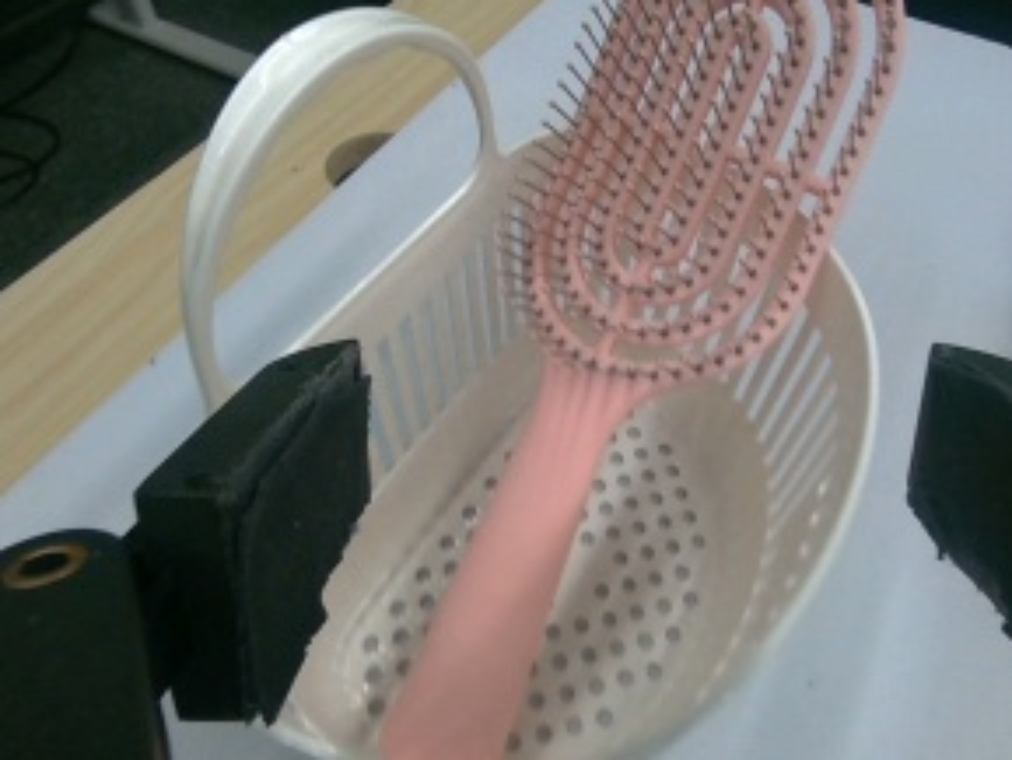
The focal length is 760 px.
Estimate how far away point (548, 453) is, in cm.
17.3
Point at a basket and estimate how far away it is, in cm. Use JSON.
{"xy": [730, 474], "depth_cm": 23.0}
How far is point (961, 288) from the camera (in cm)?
31.9
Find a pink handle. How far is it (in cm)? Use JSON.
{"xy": [509, 541], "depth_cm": 16.8}
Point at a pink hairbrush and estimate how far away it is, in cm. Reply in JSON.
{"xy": [691, 180], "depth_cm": 16.4}
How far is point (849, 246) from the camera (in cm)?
33.1
